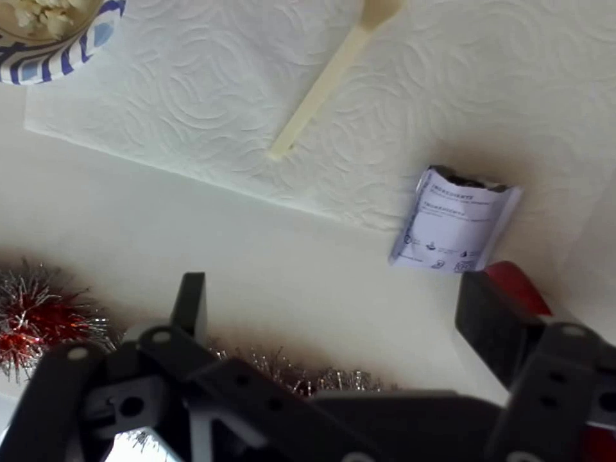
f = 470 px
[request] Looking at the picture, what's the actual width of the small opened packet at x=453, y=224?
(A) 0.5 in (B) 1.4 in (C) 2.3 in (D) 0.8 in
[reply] C
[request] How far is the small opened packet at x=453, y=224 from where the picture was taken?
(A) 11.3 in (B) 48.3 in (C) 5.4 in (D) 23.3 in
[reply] A
